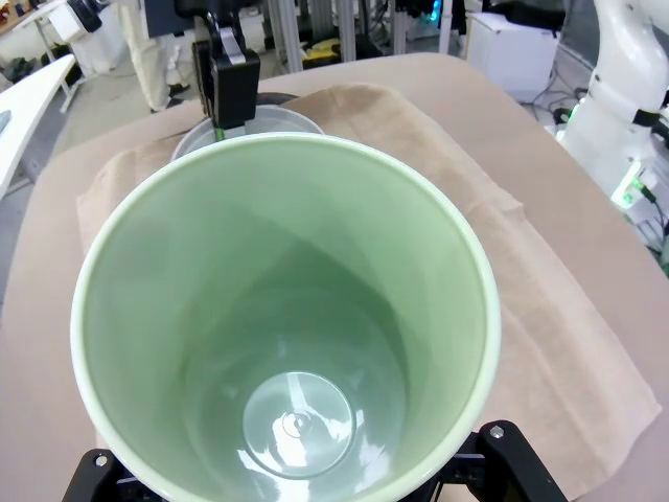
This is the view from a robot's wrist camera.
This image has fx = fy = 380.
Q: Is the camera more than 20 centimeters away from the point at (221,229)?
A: No
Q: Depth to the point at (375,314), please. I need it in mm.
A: Roughly 140 millimeters
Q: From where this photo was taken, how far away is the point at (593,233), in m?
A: Roughly 0.274 meters
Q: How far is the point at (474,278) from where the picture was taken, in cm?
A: Roughly 8.9 centimeters
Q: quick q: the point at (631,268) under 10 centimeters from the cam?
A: No
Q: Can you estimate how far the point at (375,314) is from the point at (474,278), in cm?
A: Roughly 5.6 centimeters
